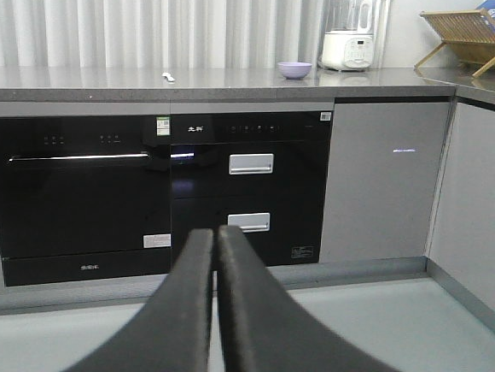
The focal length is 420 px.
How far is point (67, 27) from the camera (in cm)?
190.6
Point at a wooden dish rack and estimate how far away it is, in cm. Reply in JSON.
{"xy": [463, 37], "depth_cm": 192.2}
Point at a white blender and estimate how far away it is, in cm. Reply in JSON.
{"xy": [348, 30], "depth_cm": 192.8}
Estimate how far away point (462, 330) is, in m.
1.481
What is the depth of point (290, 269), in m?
1.679
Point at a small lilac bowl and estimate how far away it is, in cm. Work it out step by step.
Position in the image: (295, 68)
Opposite edges: (279, 70), (310, 70)
Apparent span = 310 - 279 = 31 px
Physical span ≈ 11.4 cm
Distance = focal length × physical span / apparent span = 420 × 11.4 / 31 = 154.5 cm
